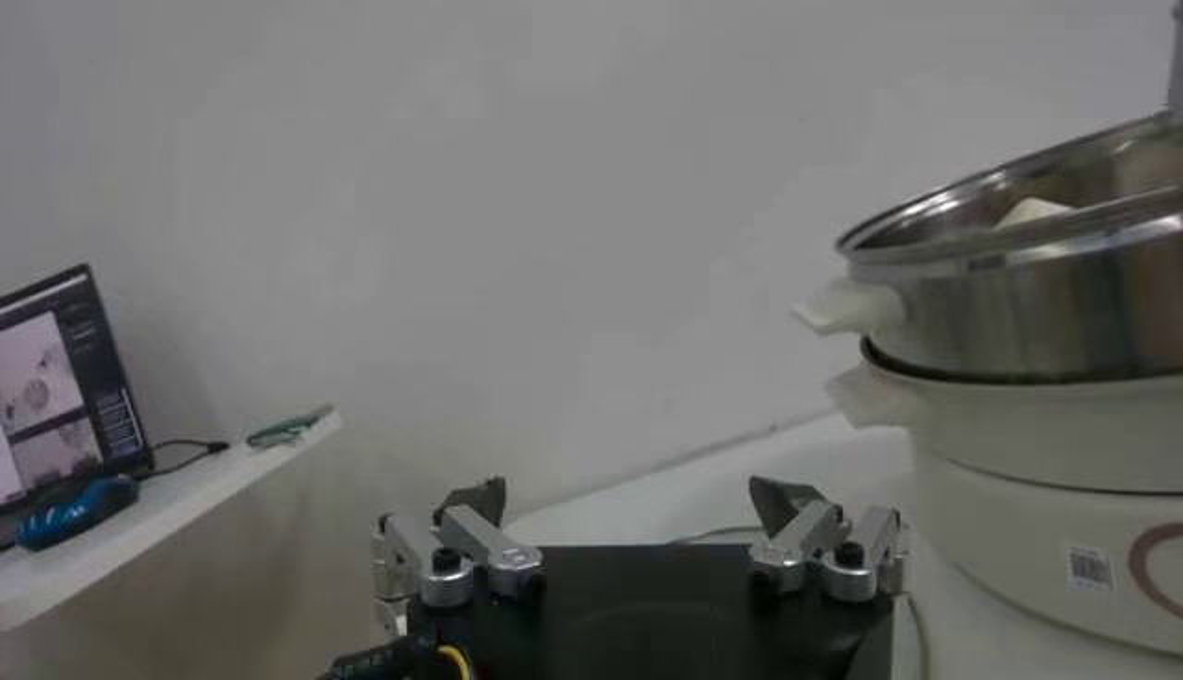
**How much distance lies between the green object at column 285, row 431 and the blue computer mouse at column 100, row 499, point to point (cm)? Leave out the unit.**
14.0

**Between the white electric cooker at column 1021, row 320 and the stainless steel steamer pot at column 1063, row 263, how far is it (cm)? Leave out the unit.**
3.0

